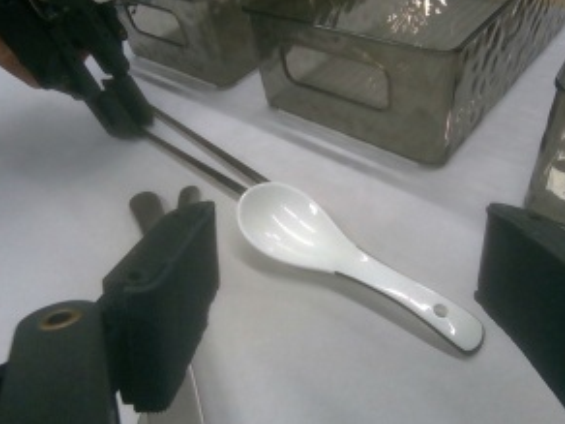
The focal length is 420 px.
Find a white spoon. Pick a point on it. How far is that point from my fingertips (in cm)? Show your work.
Where the fingertips would meet: pixel (344, 224), depth ≈ 11.2 cm
White spoon: pixel (289, 229), depth ≈ 22.9 cm
Ahead = object depth − fingertip depth = 22.9 − 11.2 = 11.7 cm
Right of the fingertips ≈ -2.1 cm
Down from the fingertips ≈ 1.0 cm
Total distance = √(ahead² + right² + down²) = √(11.7² + (-2.1)² + 1.0²) = 11.9 cm
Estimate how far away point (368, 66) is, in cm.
25.9
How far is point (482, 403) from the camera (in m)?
0.163
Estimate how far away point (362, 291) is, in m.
0.205
